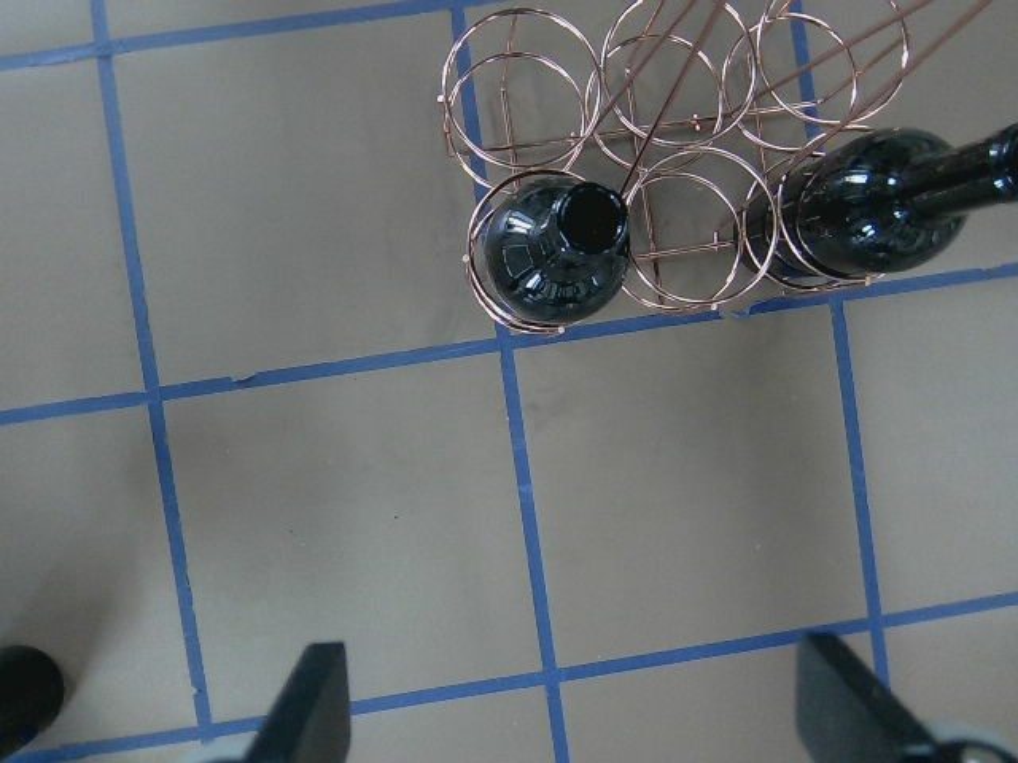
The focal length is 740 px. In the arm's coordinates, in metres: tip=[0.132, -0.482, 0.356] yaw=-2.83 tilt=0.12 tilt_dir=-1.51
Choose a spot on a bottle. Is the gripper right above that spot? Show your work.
Bottle: pixel (557, 237)
Where the gripper would land: (517, 476)
Offset right in the picture ≈ 0.008 m
Offset up in the picture ≈ 0.113 m
Picture right, in the arm's axes = (cos(yaw), sin(yaw)) = (cos(-2.83), sin(-2.83)) = (-0.952, -0.307)
Picture up, in the arm's axes = (-sin(yaw), cos(yaw)) = (0.307, -0.952)
Move = offset right × picture right + offset up × picture up = 0.008 × (-0.952, -0.307) + 0.113 × (0.307, -0.952) = (0.027, -0.110) m
Target = tip + move = (0.132, -0.482) + (0.027, -0.110) = (0.159, -0.592) m
Distance to move = √(0.027² + (-0.110)²) = 0.113 m
Lined up (within 0.02 m)? 0.113 ≥ 0.02, so no
